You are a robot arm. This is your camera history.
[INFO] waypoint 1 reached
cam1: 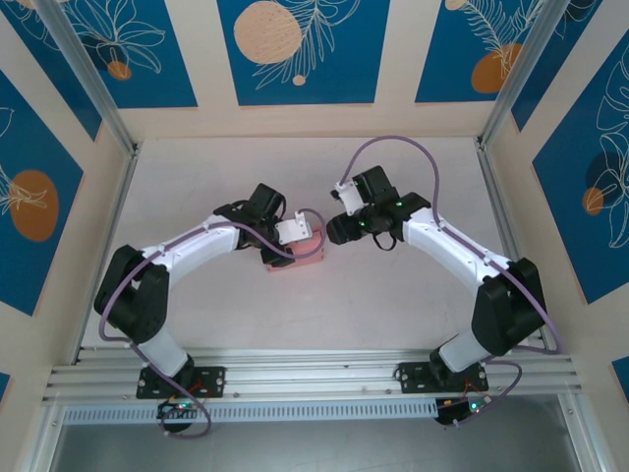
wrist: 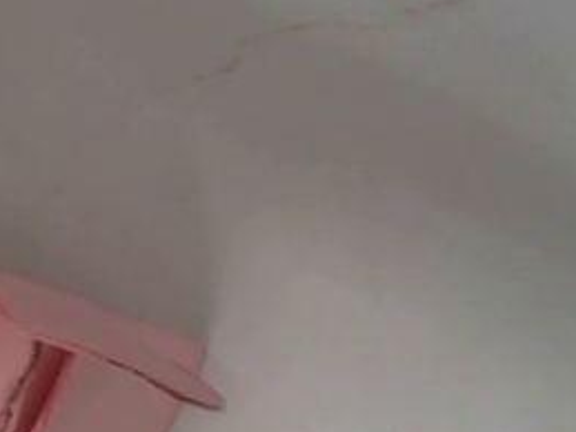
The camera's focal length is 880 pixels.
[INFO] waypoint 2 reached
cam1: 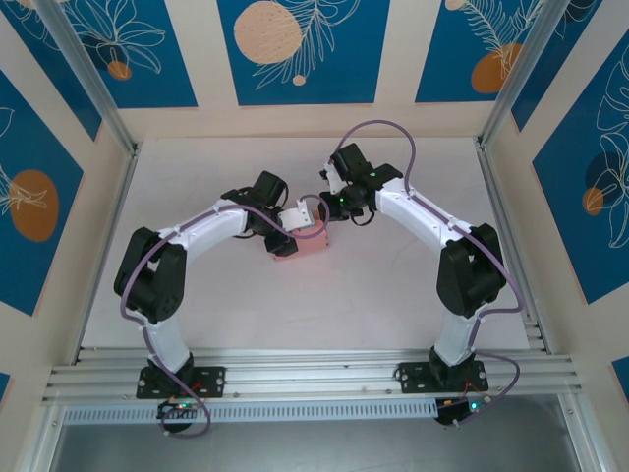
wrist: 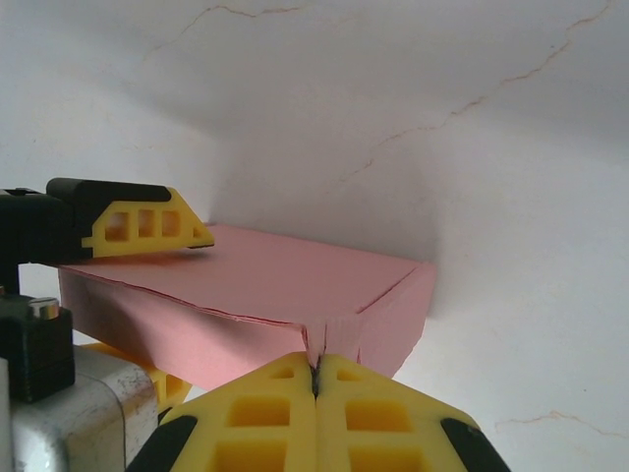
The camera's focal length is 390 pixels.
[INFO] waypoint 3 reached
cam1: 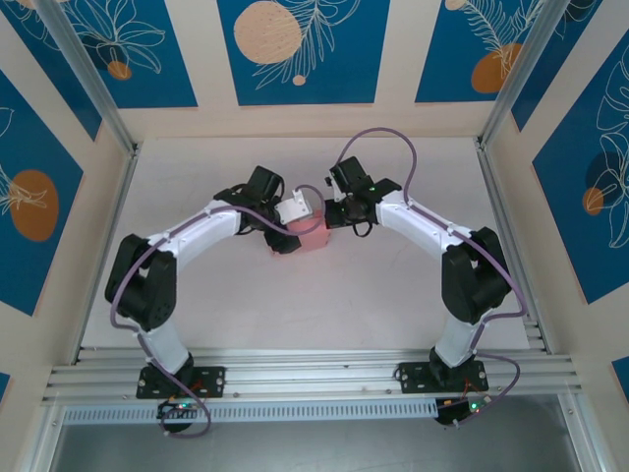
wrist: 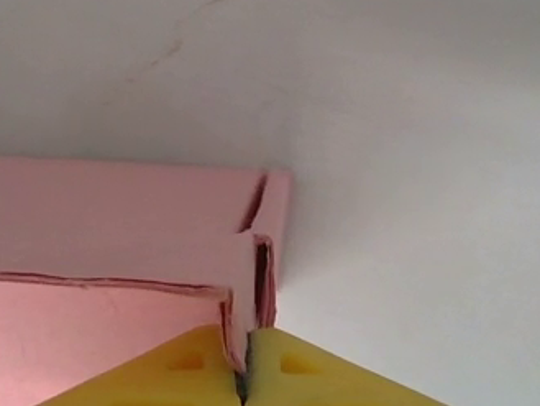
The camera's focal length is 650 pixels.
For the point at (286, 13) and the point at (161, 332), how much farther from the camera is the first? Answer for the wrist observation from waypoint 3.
Looks like 10.2 centimetres.
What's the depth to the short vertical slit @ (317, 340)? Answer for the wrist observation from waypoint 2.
9.4 centimetres.
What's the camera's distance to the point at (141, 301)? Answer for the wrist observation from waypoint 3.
Close to 10.0 centimetres.
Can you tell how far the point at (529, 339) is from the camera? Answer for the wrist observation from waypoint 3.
That's 19.9 centimetres.
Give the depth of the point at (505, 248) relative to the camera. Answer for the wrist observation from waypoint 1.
It's about 24.5 centimetres away.
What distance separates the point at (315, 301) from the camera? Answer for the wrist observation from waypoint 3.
Roughly 21.0 centimetres from the viewpoint.
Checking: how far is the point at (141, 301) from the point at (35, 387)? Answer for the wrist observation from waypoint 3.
~2.5 centimetres
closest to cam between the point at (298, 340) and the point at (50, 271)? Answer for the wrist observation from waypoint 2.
Pretty sure it's the point at (298, 340).
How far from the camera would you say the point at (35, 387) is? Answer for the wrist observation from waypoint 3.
Approximately 10.8 centimetres.
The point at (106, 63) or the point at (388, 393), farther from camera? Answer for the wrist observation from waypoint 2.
The point at (106, 63) is deeper.
